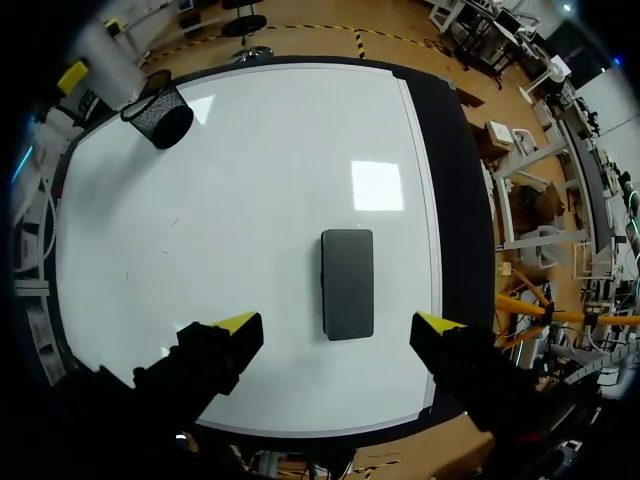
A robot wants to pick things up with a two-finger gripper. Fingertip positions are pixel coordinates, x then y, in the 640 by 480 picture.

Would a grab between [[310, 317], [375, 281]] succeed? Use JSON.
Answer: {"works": true}

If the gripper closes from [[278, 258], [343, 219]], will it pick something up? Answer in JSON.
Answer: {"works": false, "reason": "slips"}

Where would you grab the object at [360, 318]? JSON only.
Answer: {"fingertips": [[302, 279], [382, 281]]}

